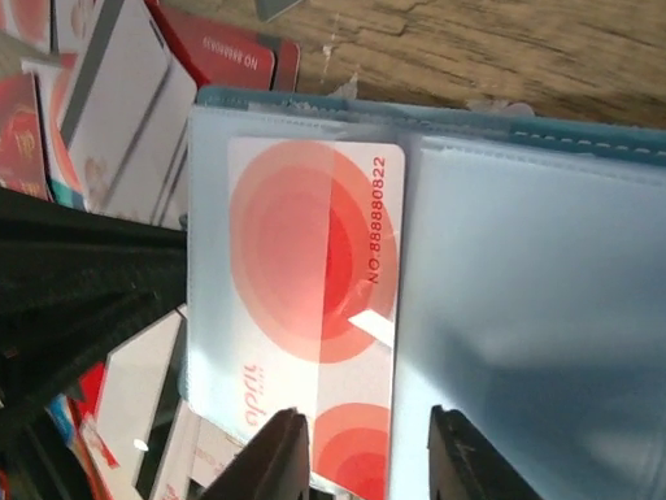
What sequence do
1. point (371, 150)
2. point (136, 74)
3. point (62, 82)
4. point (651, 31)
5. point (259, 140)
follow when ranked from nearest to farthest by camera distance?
point (651, 31)
point (371, 150)
point (259, 140)
point (136, 74)
point (62, 82)

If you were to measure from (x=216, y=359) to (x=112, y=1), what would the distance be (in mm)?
138

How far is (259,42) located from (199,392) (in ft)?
0.351

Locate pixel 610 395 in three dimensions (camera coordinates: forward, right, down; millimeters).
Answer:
(77, 44, 23)

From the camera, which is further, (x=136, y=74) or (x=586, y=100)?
(x=136, y=74)

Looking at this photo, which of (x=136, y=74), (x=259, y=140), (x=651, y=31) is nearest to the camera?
(x=651, y=31)

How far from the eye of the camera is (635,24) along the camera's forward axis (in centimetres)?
8.1

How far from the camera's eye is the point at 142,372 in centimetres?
20.9

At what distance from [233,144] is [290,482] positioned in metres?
0.084

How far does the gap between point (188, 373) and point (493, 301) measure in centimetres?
11.2

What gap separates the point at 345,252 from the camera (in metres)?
0.113

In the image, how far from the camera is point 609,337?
0.249 feet

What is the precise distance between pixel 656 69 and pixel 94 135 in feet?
0.660

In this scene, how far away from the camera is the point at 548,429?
0.279ft

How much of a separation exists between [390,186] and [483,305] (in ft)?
0.099

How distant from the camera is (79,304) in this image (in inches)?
6.36

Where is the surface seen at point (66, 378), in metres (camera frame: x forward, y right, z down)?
(0.153, -0.079, 0.038)

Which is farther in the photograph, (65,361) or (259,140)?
(65,361)

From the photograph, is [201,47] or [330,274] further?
[201,47]

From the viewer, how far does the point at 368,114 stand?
0.114m

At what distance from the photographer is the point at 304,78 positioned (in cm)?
13.4

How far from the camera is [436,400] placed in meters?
0.102

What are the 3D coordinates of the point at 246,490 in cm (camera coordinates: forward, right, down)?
(6.4, -1.1, 3.0)
